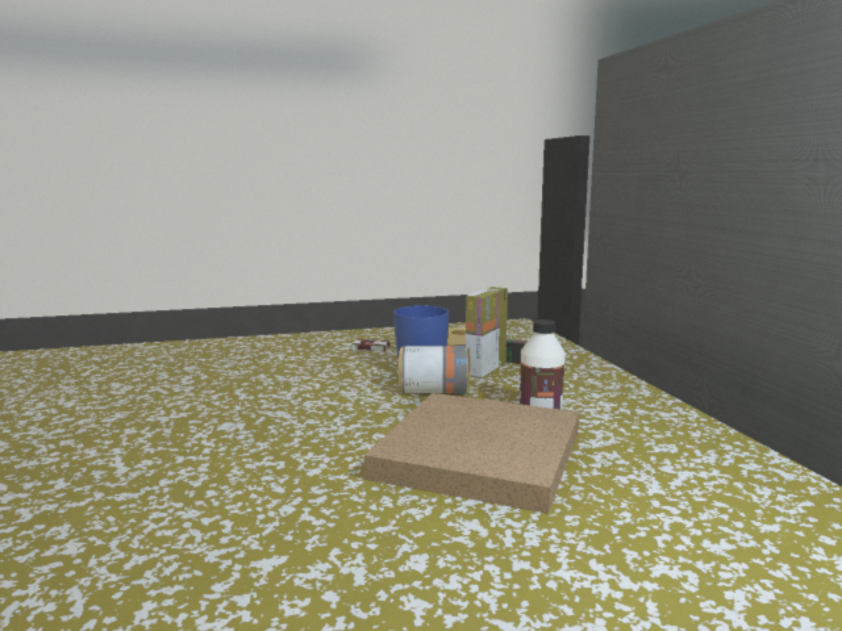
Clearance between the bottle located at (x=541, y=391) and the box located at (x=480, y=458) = 0.009 meters
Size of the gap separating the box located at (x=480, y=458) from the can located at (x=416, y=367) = 0.053 meters
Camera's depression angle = 13°
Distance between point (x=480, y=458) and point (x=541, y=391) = 0.195 meters
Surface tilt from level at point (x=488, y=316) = 90°
